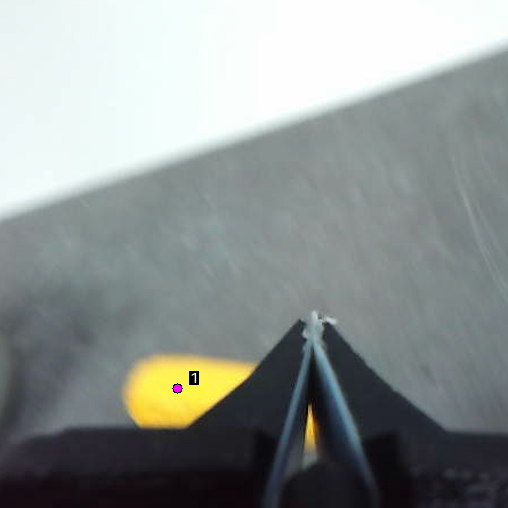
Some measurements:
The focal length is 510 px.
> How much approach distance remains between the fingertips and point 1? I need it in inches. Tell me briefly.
Estimated 5.4 in.
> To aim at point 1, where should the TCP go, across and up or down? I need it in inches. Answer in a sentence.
It needs 3.3 in left and 4.9 in down.
